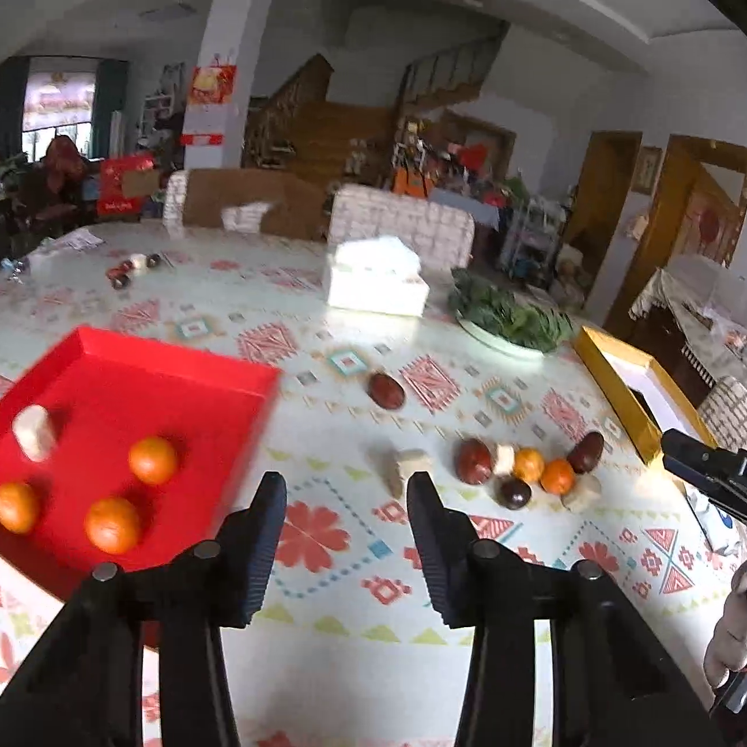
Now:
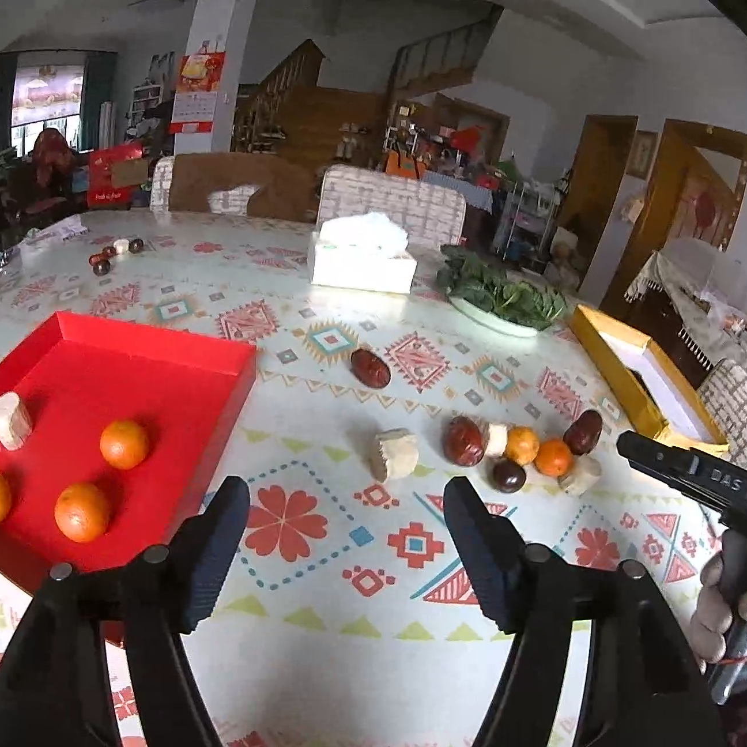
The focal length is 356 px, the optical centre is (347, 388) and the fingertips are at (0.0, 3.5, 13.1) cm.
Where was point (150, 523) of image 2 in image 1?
[180, 537]
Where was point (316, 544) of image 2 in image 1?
[338, 557]
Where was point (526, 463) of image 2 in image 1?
[532, 482]
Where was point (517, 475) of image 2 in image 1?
[522, 493]
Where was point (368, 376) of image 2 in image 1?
[384, 398]
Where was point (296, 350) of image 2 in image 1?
[315, 372]
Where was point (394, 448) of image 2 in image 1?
[410, 467]
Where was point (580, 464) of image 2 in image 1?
[582, 483]
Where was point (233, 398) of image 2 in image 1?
[256, 418]
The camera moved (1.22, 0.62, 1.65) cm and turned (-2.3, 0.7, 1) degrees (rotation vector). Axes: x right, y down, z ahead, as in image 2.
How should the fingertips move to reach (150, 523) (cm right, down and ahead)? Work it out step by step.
In image 1: (180, 537)
Lens distortion: too large to triangulate
Depth by eye ≈ 17.8 cm
Right of the camera ≈ -11.8 cm
Down from the camera ≈ 8.1 cm
Offset = (right, down, depth) - fingertips = (-11.8, 8.1, 17.8) - (0.0, 3.5, 13.1) = (-11.8, 4.6, 4.7) cm
Between the fingers? no
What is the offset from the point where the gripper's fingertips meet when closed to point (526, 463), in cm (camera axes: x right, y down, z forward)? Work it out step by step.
In image 1: (532, 482)
Lens distortion: too large to triangulate
Depth by eye ≈ 25.5 cm
Right of the camera ≈ 14.4 cm
Down from the camera ≈ 6.0 cm
Offset = (right, down, depth) - fingertips = (14.4, 6.0, 25.5) - (0.0, 3.5, 13.1) = (14.4, 2.5, 12.4) cm
Between the fingers? no
